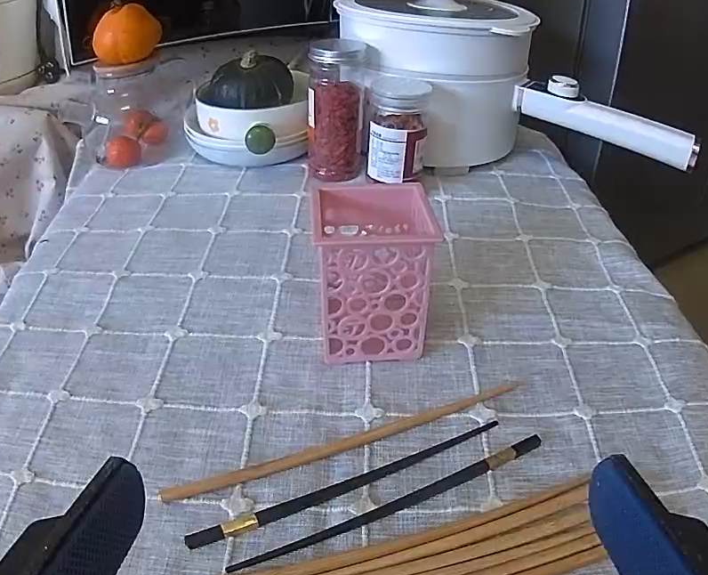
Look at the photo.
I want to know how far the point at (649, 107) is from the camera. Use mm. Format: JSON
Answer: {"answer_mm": 697}
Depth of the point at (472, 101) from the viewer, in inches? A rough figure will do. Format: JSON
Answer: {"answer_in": 22}
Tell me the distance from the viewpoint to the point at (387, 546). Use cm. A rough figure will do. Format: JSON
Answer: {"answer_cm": 26}
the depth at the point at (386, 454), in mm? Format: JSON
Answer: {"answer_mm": 316}
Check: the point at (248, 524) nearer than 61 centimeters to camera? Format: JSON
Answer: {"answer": true}
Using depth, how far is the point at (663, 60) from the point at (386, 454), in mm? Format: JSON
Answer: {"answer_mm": 694}
